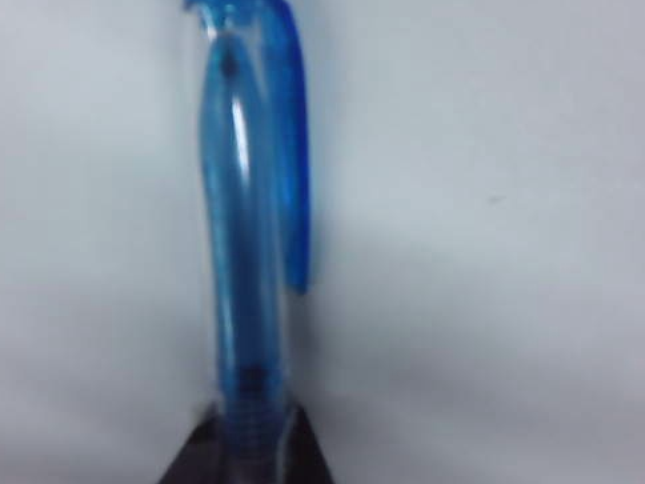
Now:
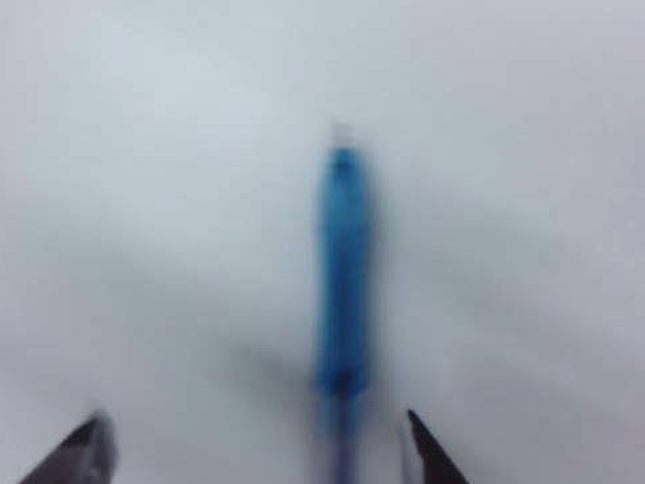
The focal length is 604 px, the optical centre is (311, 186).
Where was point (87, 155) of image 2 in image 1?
out of view
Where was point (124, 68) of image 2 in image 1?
out of view
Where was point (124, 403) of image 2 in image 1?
out of view
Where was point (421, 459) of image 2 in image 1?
on the gripper
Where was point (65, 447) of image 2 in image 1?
on the gripper
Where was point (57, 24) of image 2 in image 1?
out of view
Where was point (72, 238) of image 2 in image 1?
out of view
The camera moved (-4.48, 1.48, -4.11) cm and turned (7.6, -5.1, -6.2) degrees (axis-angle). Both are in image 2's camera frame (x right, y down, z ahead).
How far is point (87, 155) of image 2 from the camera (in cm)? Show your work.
In image 1: out of view, so can't triangulate
Depth ≈ 14.2 cm
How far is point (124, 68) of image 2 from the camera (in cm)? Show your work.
In image 1: out of view, so can't triangulate
Depth ≈ 13.5 cm
